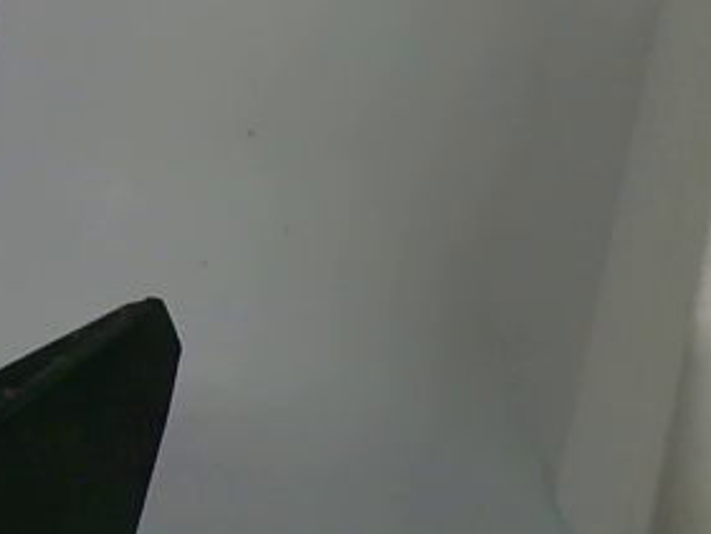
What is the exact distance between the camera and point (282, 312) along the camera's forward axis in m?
0.461

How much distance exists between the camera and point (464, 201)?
1.498 feet

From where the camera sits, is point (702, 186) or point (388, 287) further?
point (388, 287)

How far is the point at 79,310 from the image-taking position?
1.565ft

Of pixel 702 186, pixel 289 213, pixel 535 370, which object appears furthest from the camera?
pixel 289 213

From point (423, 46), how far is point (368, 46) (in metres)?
0.027

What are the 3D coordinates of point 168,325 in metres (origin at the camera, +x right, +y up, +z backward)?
(-0.027, -0.008, -0.155)

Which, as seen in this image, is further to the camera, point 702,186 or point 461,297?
point 461,297

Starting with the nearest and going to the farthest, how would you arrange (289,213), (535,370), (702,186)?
(702,186)
(535,370)
(289,213)

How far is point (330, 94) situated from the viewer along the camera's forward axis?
0.476 metres

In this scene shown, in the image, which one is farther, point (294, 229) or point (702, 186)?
point (294, 229)

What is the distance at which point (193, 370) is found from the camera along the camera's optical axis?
1.520ft

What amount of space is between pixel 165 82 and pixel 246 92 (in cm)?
4.0

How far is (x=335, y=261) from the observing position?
0.461 metres

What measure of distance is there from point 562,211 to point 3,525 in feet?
1.210

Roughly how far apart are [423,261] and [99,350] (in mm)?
330

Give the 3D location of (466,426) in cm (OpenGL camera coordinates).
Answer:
(5.0, -7.0, -43.9)

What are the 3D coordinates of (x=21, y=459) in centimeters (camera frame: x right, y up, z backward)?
(-3.4, -2.0, -11.1)

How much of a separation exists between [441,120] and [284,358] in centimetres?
13.1

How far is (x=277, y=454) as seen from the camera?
0.450m

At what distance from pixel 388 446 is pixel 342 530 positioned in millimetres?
40

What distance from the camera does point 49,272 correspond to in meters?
0.483

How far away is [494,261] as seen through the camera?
17.71 inches
